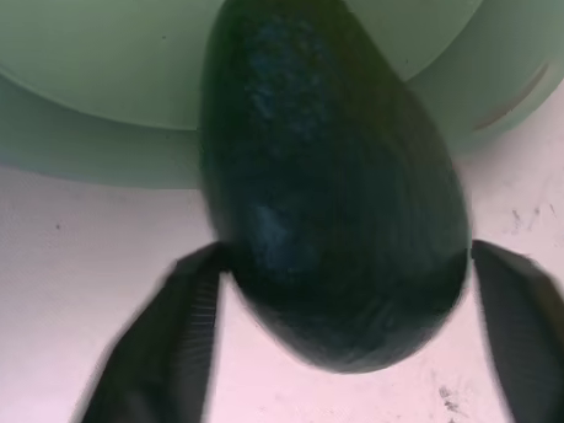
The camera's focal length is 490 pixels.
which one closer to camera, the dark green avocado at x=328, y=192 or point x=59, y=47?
The dark green avocado at x=328, y=192
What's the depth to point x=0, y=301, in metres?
0.16 metres
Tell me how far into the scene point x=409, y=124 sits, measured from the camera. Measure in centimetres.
10 centimetres
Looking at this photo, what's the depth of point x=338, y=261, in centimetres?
9 centimetres
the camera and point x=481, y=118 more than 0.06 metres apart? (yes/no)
Yes
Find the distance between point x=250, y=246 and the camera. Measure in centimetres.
10 centimetres
